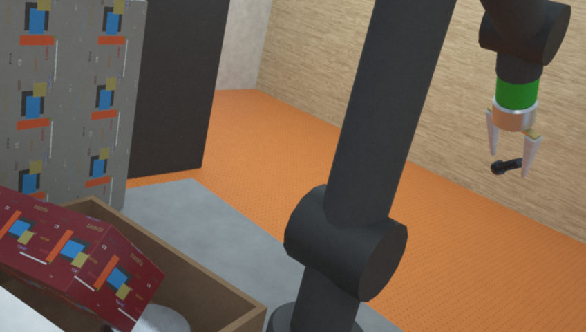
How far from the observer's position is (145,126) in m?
2.292

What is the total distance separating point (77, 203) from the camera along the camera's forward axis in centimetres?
60.6

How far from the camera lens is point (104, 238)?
436mm

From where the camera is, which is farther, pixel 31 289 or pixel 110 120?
pixel 110 120

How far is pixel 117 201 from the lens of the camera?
0.754 meters

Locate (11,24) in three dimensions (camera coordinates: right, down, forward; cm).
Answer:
(-28.0, -14.0, 54.2)

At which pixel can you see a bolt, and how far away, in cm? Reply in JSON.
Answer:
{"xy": [503, 167], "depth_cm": 89.8}

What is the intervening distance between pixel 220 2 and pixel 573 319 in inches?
74.30

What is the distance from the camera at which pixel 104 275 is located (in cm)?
44.3

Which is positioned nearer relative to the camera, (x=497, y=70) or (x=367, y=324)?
(x=367, y=324)

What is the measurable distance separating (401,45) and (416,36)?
1.3cm

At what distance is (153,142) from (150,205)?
162.0 cm

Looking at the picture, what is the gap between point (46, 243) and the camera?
450 mm

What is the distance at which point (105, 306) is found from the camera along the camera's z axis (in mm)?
451

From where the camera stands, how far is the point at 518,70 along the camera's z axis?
0.738m

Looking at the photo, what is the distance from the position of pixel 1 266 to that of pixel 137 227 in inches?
5.36

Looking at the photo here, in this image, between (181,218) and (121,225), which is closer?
(121,225)

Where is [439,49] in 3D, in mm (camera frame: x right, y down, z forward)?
(117, -93, 436)
